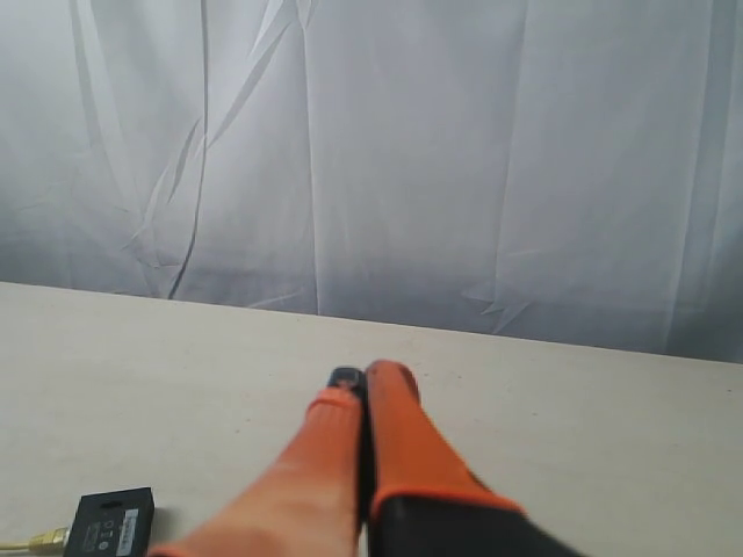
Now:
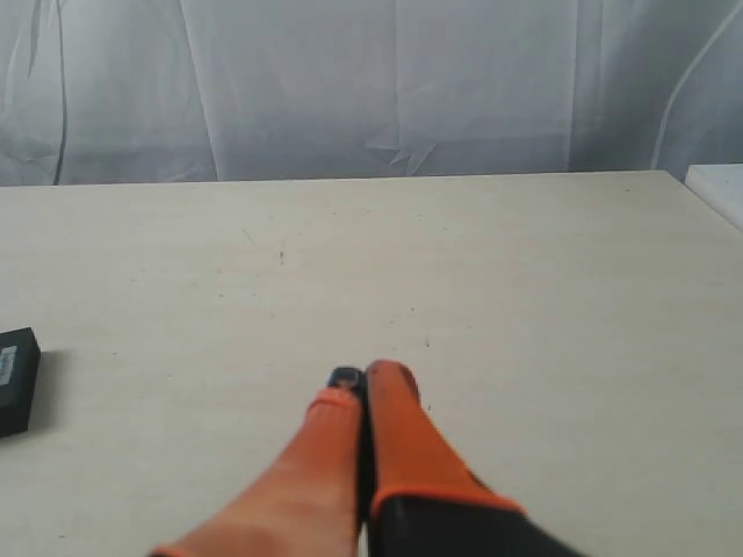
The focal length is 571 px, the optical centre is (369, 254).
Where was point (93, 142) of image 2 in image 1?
[214, 258]
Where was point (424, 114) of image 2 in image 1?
[522, 274]
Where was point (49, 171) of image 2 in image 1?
[171, 277]
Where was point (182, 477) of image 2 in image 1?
out of view
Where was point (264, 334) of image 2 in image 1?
hidden
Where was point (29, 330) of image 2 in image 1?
[149, 490]
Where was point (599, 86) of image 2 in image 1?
[707, 272]
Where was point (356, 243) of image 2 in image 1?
[446, 418]
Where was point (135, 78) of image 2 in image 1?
[259, 211]
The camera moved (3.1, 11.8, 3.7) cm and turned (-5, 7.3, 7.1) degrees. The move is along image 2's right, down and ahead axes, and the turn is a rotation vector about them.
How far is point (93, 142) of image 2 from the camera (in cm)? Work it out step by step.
Same point in image 1: (214, 258)
Lens distortion: small
Without the rotation = (214, 258) rotated by (5, -7.3, -7.1) degrees = (131, 232)
Shift in y = 232 − 142 = 90 px
Pixels from centre = 232 − 254 = -22 px
Depth = (focal length × move down − pixels from centre × move ahead) ÷ shift = (571 × 11.8 − (-22) × 3.7) ÷ 90 = (6737.8 − (-81.4)) ÷ 90 = 6819.2 ÷ 90 = 75.8 cm
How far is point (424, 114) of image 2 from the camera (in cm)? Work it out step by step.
Same point in image 1: (522, 274)
Lens distortion: small
Without the rotation = (522, 274) rotated by (5, -7.3, -7.1) degrees = (445, 210)
Shift in y = 210 − 114 = 96 px
Pixels from centre = 210 − 254 = -44 px
Depth = (focal length × move down − pixels from centre × move ahead) ÷ shift = (571 × 11.8 − (-44) × 3.7) ÷ 96 = (6737.8 − (-162.8)) ÷ 96 = 6900.6 ÷ 96 = 71.9 cm
